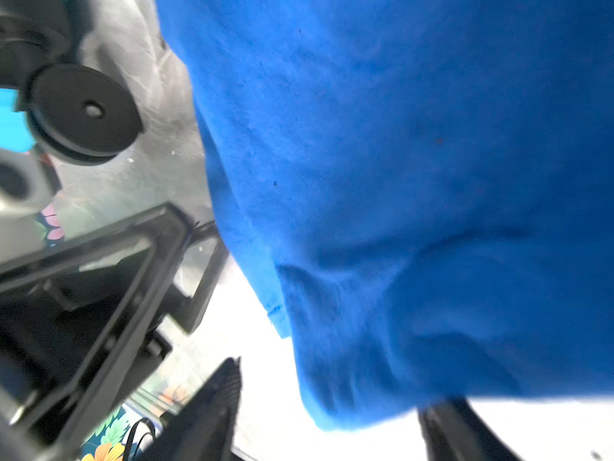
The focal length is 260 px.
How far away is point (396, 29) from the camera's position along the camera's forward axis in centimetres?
8.5

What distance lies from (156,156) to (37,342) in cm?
15.7

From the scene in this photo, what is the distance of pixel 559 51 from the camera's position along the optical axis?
0.236ft

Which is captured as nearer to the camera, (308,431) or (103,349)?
(103,349)

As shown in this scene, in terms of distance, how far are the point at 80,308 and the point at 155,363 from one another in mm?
47

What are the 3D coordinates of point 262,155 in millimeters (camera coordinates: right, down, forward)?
(-19, -32, 117)

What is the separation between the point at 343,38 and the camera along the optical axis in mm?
91

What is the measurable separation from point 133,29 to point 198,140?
3.53 inches

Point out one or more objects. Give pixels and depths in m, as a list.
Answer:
- suitcase wheel [84,111]: 0.190 m

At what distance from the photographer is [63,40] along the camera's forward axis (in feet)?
0.63

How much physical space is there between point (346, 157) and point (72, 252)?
112mm

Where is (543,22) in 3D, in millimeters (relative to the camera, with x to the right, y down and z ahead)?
(71, -59, 71)

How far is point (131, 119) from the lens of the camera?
21.2 cm

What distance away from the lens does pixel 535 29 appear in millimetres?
73

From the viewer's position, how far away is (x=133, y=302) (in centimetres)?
10.5

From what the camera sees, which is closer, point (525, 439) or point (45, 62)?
point (525, 439)

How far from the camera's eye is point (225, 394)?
82mm

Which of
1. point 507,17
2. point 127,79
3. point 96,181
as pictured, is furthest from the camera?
point 96,181
